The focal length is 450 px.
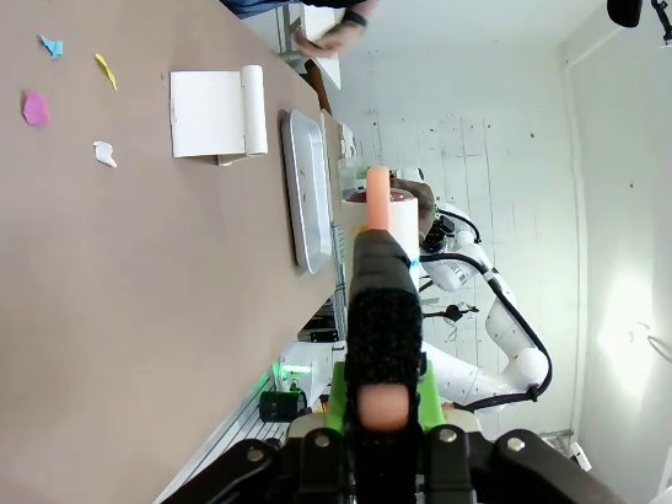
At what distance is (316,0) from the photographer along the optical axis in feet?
2.501

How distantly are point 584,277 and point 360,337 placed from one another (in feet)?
13.422

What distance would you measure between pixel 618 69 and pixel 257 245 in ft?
9.560

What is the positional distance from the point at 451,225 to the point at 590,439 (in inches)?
132.13

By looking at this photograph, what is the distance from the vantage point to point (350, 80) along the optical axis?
3.829 m

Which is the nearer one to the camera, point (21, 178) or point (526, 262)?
point (21, 178)

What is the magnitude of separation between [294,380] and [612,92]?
289.6 centimetres

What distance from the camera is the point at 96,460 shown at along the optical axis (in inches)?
11.93

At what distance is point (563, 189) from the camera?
353.7cm

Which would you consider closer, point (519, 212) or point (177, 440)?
point (177, 440)

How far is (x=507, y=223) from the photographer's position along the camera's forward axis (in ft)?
12.074

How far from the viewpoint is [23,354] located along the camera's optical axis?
0.821 ft

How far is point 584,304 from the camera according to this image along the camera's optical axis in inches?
141.09

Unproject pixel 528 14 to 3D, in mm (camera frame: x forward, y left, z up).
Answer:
(2889, -1484, 1836)

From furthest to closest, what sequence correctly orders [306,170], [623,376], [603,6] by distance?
1. [623,376]
2. [603,6]
3. [306,170]

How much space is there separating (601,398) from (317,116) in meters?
3.379

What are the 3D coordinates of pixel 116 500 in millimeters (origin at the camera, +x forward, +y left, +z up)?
(313, 192, -216)

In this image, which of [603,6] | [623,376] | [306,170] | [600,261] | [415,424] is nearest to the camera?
[415,424]

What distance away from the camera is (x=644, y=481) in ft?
7.403

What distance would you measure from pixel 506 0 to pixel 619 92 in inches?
41.74

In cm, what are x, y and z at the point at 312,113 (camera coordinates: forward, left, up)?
(119.3, 6.6, 38.1)

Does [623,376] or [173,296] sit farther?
[623,376]

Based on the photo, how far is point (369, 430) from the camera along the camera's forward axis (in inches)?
4.20
